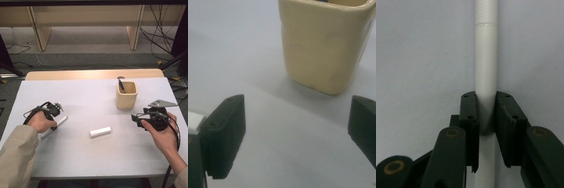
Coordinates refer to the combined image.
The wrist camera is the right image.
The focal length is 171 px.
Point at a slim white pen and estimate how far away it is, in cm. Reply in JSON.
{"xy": [486, 58], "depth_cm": 8.5}
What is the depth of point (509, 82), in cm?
11.1
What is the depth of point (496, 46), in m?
0.089
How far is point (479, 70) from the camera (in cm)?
8.8
